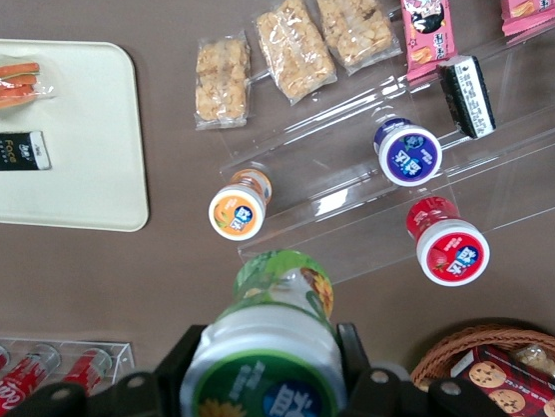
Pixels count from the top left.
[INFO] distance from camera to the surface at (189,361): 125 mm.
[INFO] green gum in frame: 1.
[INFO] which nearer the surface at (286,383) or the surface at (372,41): The surface at (286,383).
